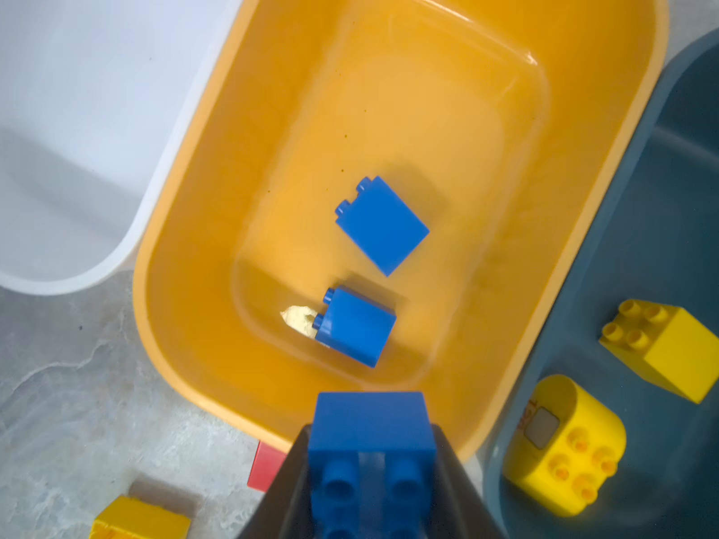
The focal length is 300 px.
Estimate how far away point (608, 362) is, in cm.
19.0
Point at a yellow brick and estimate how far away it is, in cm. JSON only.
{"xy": [131, 519], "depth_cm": 18.0}
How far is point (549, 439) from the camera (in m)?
0.16
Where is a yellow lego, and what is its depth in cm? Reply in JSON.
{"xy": [655, 337], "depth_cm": 15.7}
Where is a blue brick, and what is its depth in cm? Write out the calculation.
Location: (380, 223)
Endpoints: (356, 198), (409, 254)
Size in the image = √((409 − 356)² + (254 − 198)²) = 77 px
Actual size ≈ 3.8 cm
Distance = focal length × actual size / size in the image = 300 × 3.8 / 77 = 14.8 cm
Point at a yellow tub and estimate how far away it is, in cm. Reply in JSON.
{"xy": [479, 102], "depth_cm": 18.3}
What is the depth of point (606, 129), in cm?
12.9
